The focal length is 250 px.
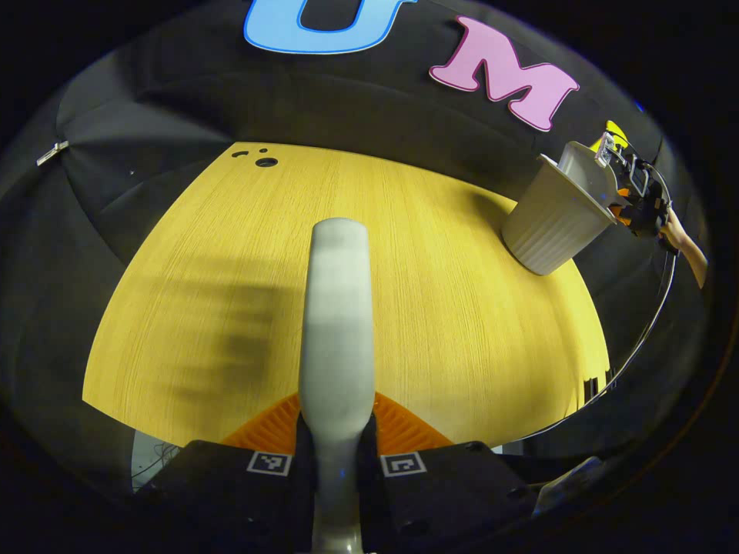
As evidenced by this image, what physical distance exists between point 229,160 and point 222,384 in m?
0.580

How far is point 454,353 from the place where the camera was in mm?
311

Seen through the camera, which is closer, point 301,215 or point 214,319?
point 214,319

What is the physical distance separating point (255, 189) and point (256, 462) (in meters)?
0.496

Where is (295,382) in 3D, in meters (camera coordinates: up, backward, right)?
(-0.132, -0.237, -0.077)

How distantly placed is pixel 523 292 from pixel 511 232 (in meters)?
0.157

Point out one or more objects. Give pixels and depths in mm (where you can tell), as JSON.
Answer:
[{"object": "cable", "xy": [651, 323]}, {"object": "grey broom handle", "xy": [338, 308], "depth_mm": 123}, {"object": "wooden desktop", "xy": [443, 308], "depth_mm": 353}, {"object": "bin", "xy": [553, 215]}, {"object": "dustpan", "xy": [585, 165]}]

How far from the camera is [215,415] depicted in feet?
0.609

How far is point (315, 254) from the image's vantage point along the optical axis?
141 mm

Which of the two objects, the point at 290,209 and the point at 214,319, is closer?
the point at 214,319

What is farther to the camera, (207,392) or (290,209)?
(290,209)

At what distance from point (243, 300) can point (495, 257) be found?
46.8 cm

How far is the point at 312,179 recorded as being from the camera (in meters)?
0.483

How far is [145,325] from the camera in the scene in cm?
21.4

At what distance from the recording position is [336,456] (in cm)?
8.5

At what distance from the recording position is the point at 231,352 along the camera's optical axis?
23.6 centimetres

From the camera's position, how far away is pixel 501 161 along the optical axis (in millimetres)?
554

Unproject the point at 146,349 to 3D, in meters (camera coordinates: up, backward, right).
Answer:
(-0.103, -0.196, -0.269)
